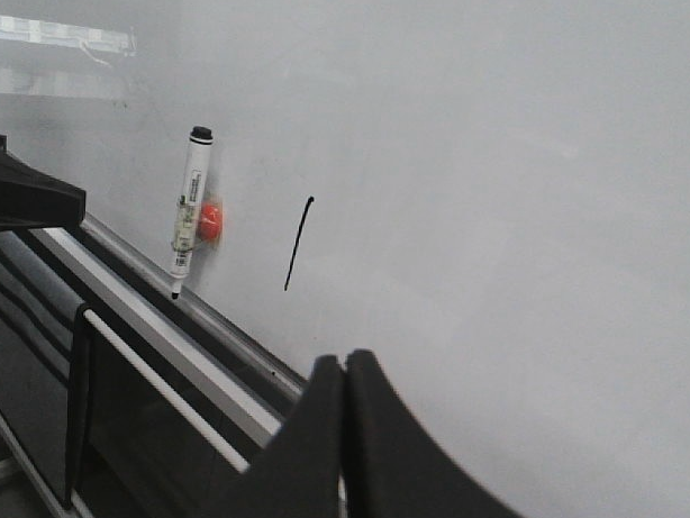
**How far is the surface at column 362, row 432 from me, looking through this camera, in cm? Just the number.**
8.3

**Is the distance from the camera to the surface at column 172, row 397 greater than the distance to the surface at column 63, row 207?**
Yes

**For the log: distance between the surface at column 570, row 472 and the surface at column 151, row 7, in cm? Just the number.**
42.4

**What margin of depth does the surface at column 570, row 472 have over the surface at column 317, row 452, in cm? Just the number.**
18.5

